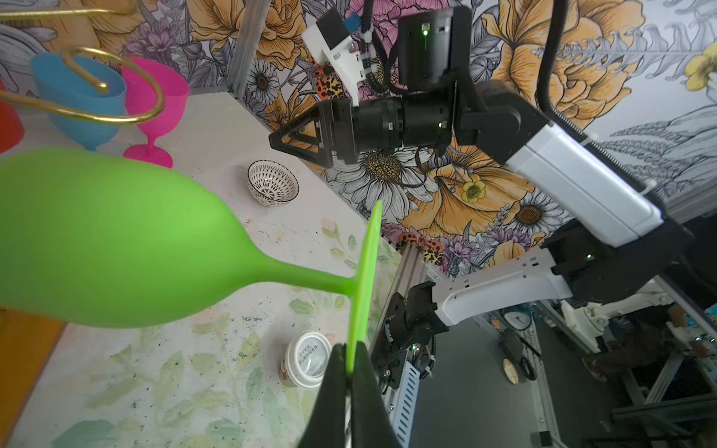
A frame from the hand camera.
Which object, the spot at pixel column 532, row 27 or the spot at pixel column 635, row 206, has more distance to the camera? spot at pixel column 532, row 27
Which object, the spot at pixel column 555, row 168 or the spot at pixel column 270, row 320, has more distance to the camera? spot at pixel column 270, row 320
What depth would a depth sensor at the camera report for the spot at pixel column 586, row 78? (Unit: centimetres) 49.7
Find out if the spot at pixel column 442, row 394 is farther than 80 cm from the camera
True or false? false
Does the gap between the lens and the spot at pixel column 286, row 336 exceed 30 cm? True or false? true
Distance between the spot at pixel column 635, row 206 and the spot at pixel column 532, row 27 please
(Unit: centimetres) 41.2
